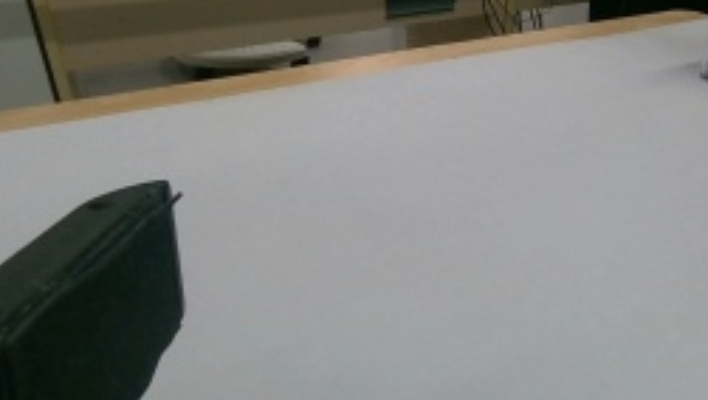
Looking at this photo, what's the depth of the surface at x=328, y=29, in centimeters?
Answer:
157 cm.
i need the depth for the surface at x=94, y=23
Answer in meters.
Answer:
The surface at x=94, y=23 sits about 1.36 m away.
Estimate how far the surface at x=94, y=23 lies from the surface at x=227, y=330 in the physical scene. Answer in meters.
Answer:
Straight line: 1.31 m.
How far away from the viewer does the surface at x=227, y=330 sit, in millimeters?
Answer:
The surface at x=227, y=330 sits about 241 mm away.
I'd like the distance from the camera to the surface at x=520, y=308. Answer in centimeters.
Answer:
Roughly 24 cm.
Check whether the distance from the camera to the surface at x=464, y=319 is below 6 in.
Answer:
No
